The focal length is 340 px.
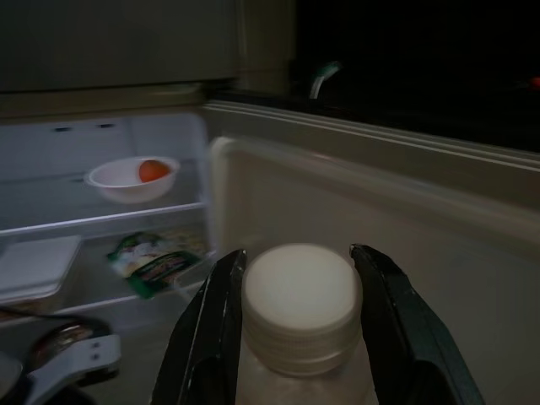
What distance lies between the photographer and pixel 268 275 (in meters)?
0.095

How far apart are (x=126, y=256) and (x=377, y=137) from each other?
1.730 feet

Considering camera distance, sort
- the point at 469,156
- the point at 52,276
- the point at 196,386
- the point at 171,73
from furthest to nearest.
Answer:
the point at 52,276 → the point at 171,73 → the point at 469,156 → the point at 196,386

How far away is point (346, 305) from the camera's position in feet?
0.285

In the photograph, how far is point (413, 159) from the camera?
0.695 ft

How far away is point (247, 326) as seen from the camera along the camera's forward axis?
9.0cm

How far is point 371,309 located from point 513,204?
5.67 inches

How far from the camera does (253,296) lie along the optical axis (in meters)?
0.090

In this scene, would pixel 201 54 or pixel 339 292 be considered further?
pixel 201 54

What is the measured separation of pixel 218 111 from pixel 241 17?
91 mm

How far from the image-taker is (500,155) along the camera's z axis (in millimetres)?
182

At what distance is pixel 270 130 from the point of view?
294 millimetres

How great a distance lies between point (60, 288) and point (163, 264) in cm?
16.8

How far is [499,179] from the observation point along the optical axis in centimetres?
18.3

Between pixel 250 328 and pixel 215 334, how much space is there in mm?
19

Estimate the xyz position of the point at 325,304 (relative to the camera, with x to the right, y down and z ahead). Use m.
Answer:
(0.013, 0.027, 0.086)

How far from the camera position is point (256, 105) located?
306mm

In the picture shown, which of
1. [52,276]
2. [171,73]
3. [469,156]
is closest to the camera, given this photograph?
[469,156]

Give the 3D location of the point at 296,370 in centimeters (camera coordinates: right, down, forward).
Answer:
(0.6, 4.3, 8.6)

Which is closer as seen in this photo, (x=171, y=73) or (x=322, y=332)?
(x=322, y=332)

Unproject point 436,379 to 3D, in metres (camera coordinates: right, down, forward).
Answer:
(0.031, 0.034, 0.065)

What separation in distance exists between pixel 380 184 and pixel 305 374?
17.1 centimetres

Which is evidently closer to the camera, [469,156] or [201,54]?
[469,156]
